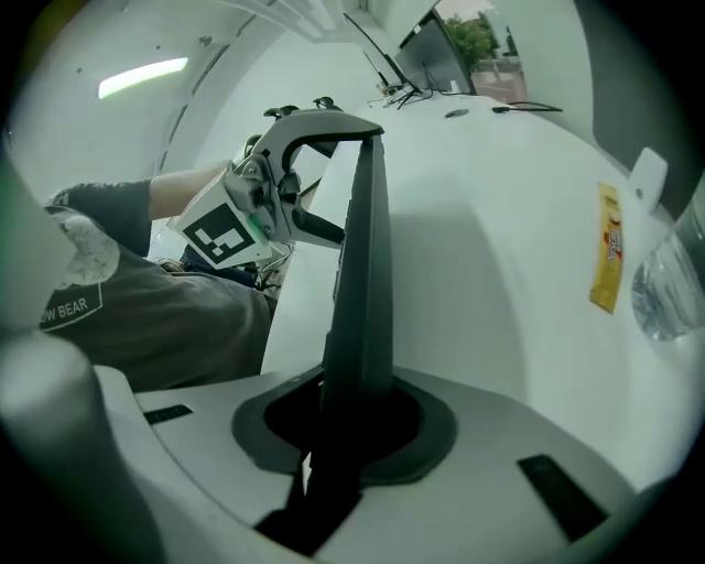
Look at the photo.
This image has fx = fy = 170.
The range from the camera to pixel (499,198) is 14 centimeters.
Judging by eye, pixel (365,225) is 10 centimeters from the camera.
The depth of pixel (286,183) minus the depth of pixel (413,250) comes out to -5 centimeters.
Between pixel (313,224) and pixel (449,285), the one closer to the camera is pixel (449,285).
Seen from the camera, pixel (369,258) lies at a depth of 9 centimeters.
